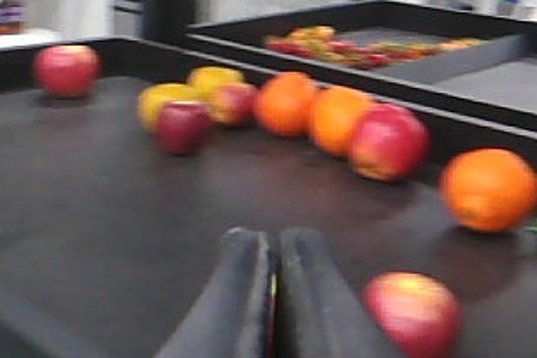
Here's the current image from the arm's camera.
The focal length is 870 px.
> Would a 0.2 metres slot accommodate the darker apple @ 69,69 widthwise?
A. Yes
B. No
A. Yes
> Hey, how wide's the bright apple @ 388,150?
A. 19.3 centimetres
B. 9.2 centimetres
B. 9.2 centimetres
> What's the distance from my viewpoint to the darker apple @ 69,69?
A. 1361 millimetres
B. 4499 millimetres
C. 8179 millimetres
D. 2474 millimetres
A. 1361 millimetres
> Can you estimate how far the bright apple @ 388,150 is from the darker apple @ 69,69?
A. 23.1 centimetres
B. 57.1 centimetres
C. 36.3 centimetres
B. 57.1 centimetres
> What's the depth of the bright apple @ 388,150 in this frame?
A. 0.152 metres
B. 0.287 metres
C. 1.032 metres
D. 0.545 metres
C. 1.032 metres
